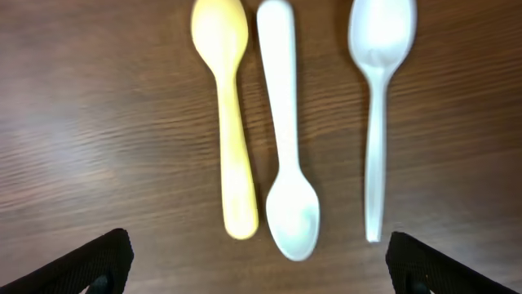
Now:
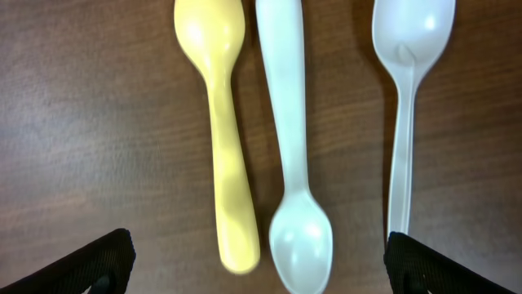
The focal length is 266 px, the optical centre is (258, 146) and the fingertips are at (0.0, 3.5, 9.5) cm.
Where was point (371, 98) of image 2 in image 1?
[350, 93]
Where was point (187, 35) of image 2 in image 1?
[201, 42]
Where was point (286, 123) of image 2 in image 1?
[281, 115]
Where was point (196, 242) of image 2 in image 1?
[205, 213]
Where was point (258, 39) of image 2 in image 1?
[258, 45]
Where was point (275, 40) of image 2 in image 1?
[272, 48]
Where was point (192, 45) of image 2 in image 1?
[205, 50]
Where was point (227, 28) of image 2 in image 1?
[234, 37]
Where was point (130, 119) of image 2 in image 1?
[151, 108]
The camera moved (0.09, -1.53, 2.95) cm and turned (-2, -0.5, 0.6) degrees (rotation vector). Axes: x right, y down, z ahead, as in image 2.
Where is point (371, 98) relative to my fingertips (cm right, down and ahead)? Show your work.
Match in image 1: (350, 93)
Lens distortion: small
Corrected for the turn = (350, 93) rotated by (2, 0.5, -0.6) degrees = (353, 82)
Disparity in x = 353 - 371 = -18 px
Pixels from centre = 353 - 258 = 95 px
Depth = (focal length · move right - pixels from centre · move ahead) / disparity = (266 · 0.09 - 95 · 2.95) / (-18) = (23.94 - 280.25) / (-18) = -256.31 / (-18) = 14.2 cm
Right of the camera = (x - centre x) · depth / focal length = (371 - 258) · 14.2 / 266 = 6.0 cm
Down from the camera = (y - centre y) · depth / focal length = (98 - 146) · 14.2 / 266 = -2.6 cm
From the fingertips = (right, down, depth) - fingertips = (6.0, -2.6, 14.2) - (0.0, 3.5, 9.5) = (6.0, -6.1, 4.7) cm
Between the fingers? no
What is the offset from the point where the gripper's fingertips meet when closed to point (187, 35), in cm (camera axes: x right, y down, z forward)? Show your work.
Match in image 1: (201, 42)
Lens distortion: small, but the point shifts too little to triangulate reliably
Depth ≈ 12.4 cm
Right of the camera = (x - centre x) · depth / focal length = (187 - 258) · 12.4 / 266 = -3.3 cm
Down from the camera = (y - centre y) · depth / focal length = (35 - 146) · 12.4 / 266 = -5.2 cm
From the fingertips = (right, down, depth) - fingertips = (-3.3, -5.2, 12.4) - (0.0, 3.5, 9.5) = (-3.3, -8.7, 2.9) cm
Between the fingers? no
